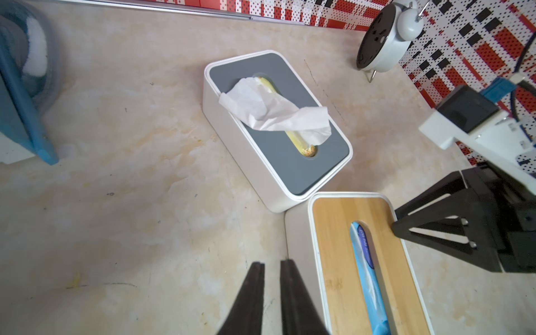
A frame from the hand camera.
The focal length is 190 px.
- fingertip-to-white tissue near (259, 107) displacement (mm): left 11, up 49, forward 143
- remaining stroke from the jaw tips to the smooth grey lid (mm): 118
- the smooth grey lid L/R of the fingertips: right
